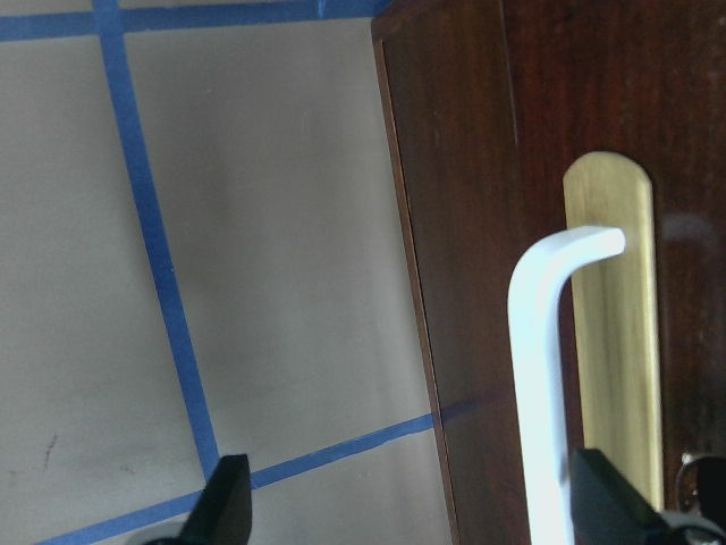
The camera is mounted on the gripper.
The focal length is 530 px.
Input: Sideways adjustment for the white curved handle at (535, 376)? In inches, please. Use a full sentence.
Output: Taken left-right from the claw, the white curved handle at (535, 376) is located 1.4 in right.
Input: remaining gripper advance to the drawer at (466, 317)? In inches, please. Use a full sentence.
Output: Only counting the approach direction, the drawer at (466, 317) is forward of the fingertip plane by 3.8 in.
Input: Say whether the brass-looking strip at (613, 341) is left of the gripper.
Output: nope
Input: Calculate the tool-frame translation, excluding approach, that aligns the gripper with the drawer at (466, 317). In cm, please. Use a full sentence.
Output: The alignment correction needed for the drawer at (466, 317) in the tool frame is 3.5 cm right and 2.6 cm up.
